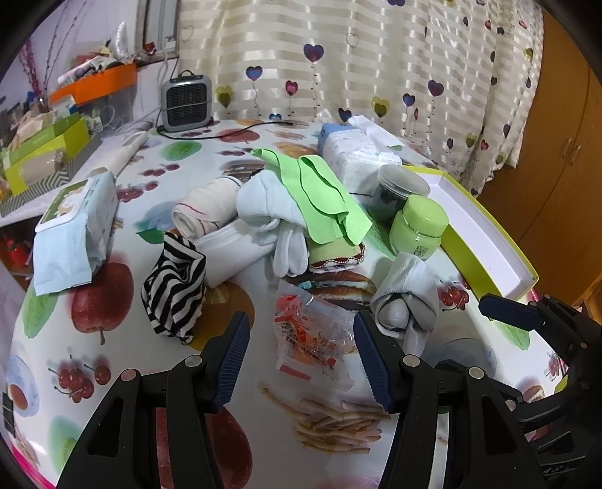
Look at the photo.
The distance from the camera to the sock ball @ (x=406, y=301) comes out to 0.155 m.
The small heater @ (x=186, y=101) has a depth from the camera of 0.382 m.
The Euclidean distance from the striped black-and-white cloth @ (x=175, y=290) to the small heater @ (x=186, y=101) measures 0.471 m.
The distance between the lens and the dark jar @ (x=399, y=192) is 0.236 m.
The tissue pack @ (x=354, y=154) sits 0.269 m from the camera.
Between the green cloth @ (x=324, y=195) and the rolled beige towel @ (x=203, y=211), the one lying at greater depth is the rolled beige towel.
From the lens, the striped black-and-white cloth @ (x=175, y=290) is about 0.133 m away.
The range from the camera to the surface at (x=397, y=96) is 0.578 m.
